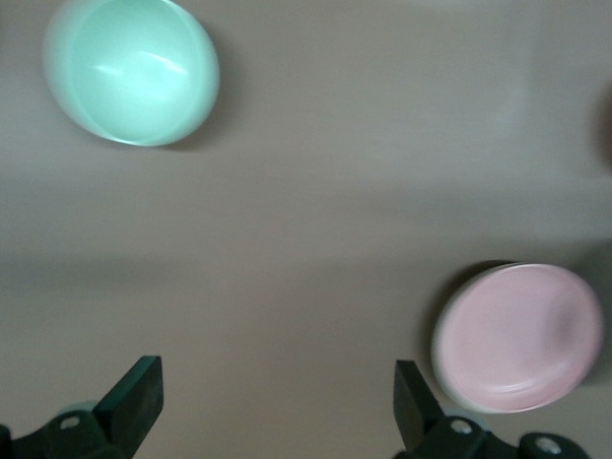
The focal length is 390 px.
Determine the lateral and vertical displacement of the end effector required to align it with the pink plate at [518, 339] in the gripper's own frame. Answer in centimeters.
Shift 28.1 cm to the right and 10.3 cm down.
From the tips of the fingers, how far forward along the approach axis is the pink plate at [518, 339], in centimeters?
Approximately 32.3 cm.
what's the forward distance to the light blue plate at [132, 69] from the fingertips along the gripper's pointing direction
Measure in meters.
0.243 m or so.
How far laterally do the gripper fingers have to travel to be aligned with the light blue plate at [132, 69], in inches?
I'd say 6.3 in to the left.
